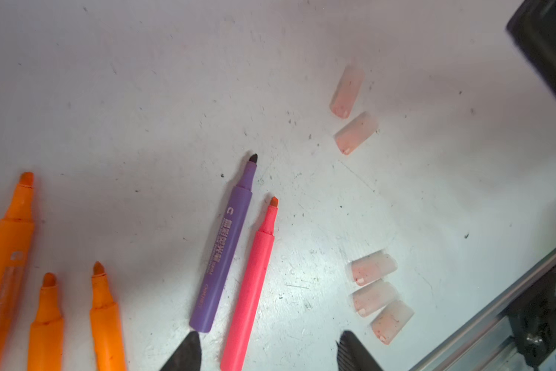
For the hot pink plastic marker pen at column 241, row 326, what's the left/right correction for the gripper (cm)? Roughly is fine.
2 cm left
Given the gripper's current pointing direction, how far ahead of the fingertips is the hot pink plastic marker pen at column 241, row 326 (cm)? Roughly is fine.
6 cm
